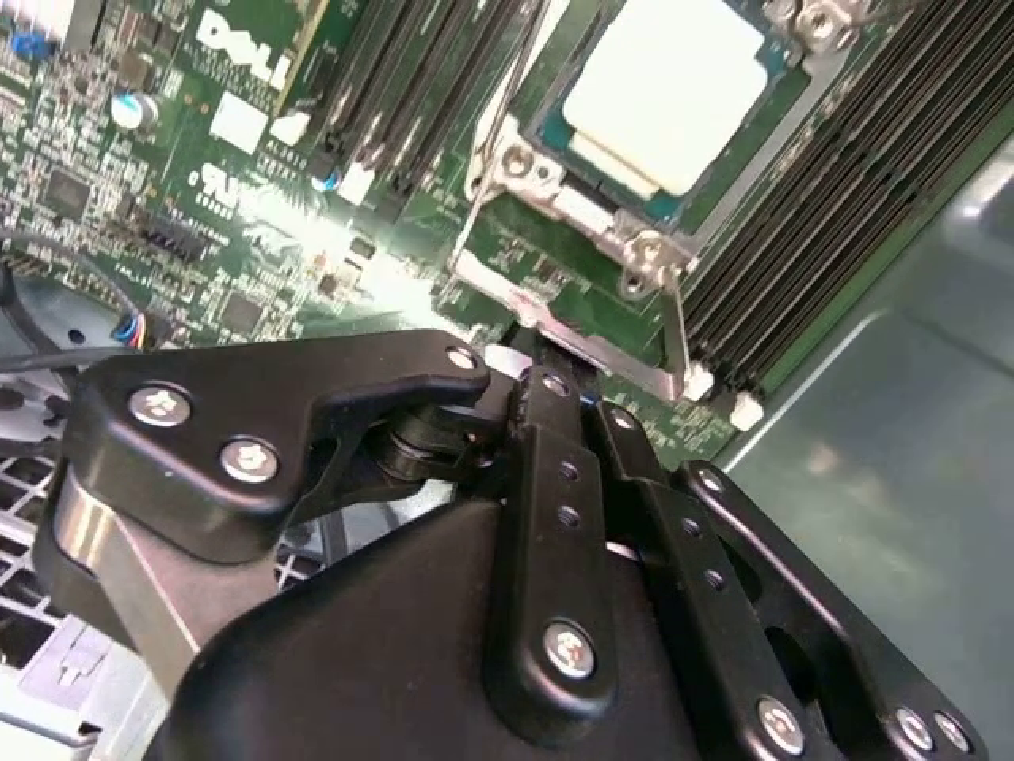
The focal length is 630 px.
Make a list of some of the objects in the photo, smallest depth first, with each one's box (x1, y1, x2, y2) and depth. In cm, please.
- black ram slot: [322, 0, 420, 132], 16.4 cm
- silver capacitor: [111, 92, 158, 132], 16.8 cm
- black ram slot: [391, 0, 526, 203], 16.8 cm
- black ram slot: [330, 2, 433, 165], 17.2 cm
- black ram slot: [368, 0, 475, 173], 17.6 cm
- green motherboard: [0, 0, 908, 465], 18.0 cm
- metal cpu socket bracket: [450, 116, 711, 403], 18.9 cm
- black ram slot: [686, 3, 962, 331], 19.4 cm

